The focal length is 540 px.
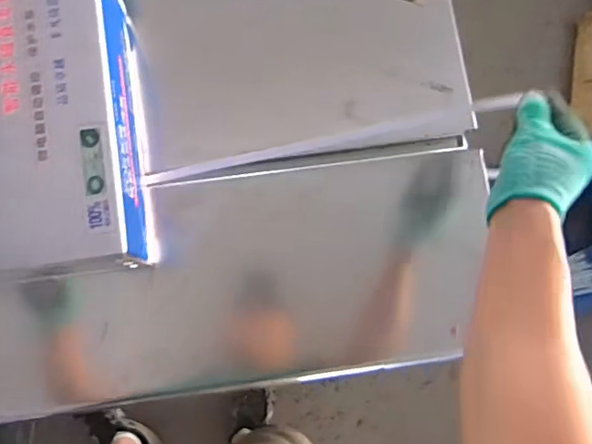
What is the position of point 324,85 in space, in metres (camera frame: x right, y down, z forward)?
(0.033, -0.178, 0.692)

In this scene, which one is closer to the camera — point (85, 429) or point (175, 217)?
point (175, 217)

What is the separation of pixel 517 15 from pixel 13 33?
137.9 cm

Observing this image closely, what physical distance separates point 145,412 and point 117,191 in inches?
36.47

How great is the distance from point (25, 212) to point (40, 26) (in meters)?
0.180

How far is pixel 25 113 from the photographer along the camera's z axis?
1.561ft

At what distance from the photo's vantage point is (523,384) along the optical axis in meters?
0.425

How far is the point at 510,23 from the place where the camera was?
4.880 ft

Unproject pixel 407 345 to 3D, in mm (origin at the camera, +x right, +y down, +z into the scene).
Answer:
(170, 192, 873)

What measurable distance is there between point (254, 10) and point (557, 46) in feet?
3.728

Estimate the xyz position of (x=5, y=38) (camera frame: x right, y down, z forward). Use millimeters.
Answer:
(-278, -175, 483)

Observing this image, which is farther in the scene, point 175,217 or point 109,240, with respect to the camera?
point 175,217

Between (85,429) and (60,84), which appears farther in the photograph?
(85,429)

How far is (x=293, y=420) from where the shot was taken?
4.368 feet

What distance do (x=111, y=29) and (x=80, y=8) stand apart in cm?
7.8

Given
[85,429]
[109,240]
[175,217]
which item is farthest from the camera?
[85,429]

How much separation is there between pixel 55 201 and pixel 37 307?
239mm

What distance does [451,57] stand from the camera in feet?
2.342

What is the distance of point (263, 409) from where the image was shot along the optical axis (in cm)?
129.2

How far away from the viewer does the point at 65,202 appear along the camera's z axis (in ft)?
1.549

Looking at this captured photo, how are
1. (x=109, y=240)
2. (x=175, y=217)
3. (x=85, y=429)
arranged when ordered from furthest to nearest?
(x=85, y=429) > (x=175, y=217) > (x=109, y=240)

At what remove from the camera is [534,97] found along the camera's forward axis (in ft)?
1.752

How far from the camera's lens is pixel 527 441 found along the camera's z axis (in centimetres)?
40.1
